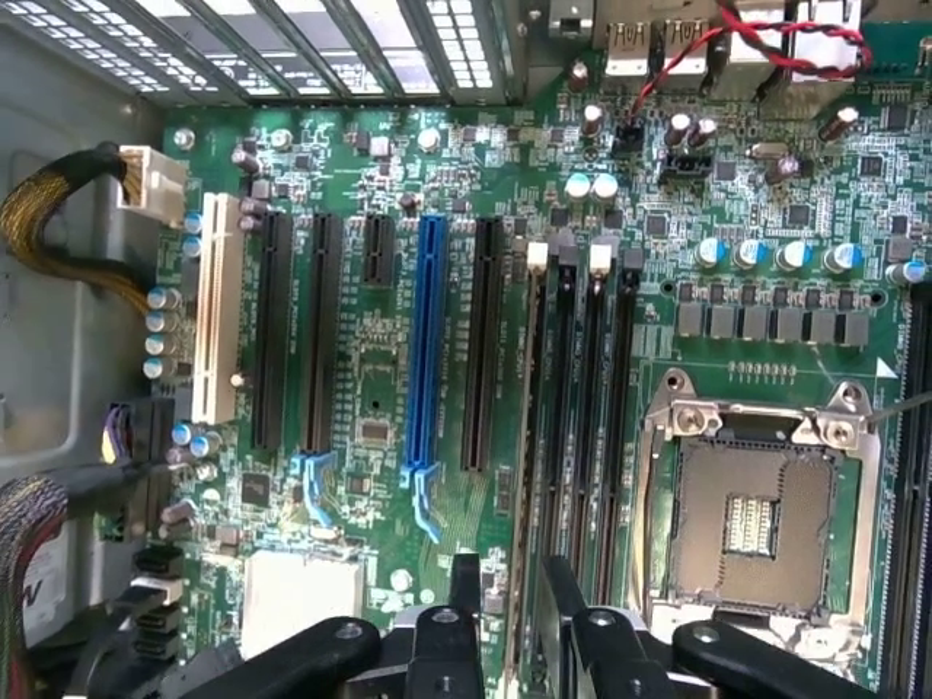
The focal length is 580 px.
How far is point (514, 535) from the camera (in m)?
0.205
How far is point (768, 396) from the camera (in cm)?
19.4
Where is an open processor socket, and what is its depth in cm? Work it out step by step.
Position in the image: (757, 510)
Endpoints: (636, 511), (875, 529)
Span in pixels = sqrt((875 - 636)**2 + (529 - 511)**2) = 240 px
Actual span ~ 7.7 cm
Depth = focal length * actual span / span in pixels = 580 * 7.7 / 240 = 18.6 cm
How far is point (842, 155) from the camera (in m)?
0.189
